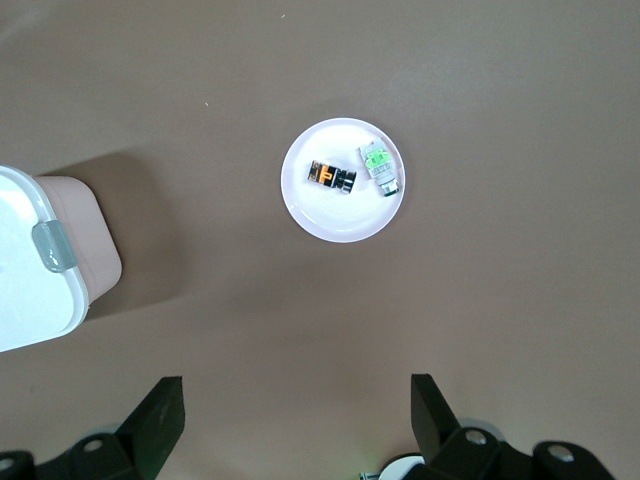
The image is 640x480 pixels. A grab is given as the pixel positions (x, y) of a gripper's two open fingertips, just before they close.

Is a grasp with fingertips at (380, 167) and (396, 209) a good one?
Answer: No

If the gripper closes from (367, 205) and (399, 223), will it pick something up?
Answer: Yes

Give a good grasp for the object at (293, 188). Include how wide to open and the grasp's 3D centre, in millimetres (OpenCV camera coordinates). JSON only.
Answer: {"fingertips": [[363, 180], [410, 181]], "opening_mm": 71, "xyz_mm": [96, -91, 579]}

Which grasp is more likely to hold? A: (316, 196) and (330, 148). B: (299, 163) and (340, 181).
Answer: A

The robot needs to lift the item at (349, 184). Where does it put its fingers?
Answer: [[326, 191], [336, 159]]

